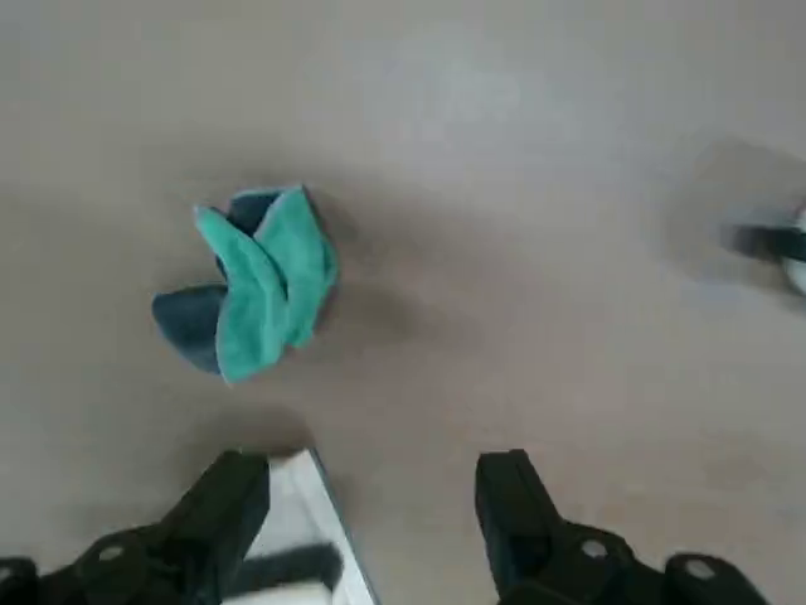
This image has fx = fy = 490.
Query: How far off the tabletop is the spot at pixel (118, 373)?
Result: Approx. 0.0 centimetres.
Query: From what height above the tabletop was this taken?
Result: Approx. 34.6 centimetres.
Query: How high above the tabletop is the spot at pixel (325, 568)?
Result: Approx. 2.1 centimetres.
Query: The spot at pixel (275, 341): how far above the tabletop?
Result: Approx. 3.2 centimetres.
